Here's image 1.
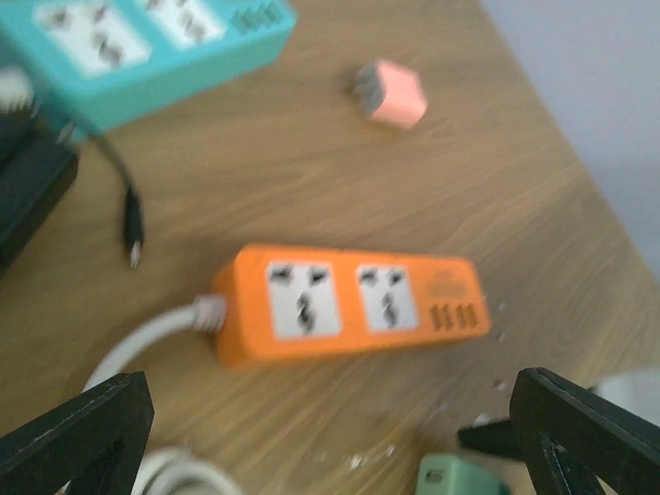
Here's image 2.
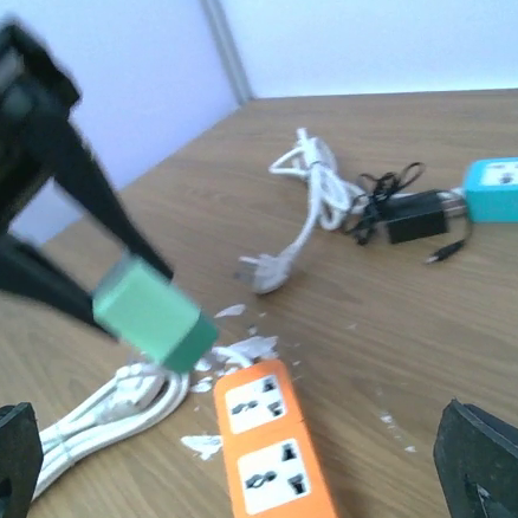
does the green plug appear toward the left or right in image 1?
right

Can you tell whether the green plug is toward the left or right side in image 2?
left

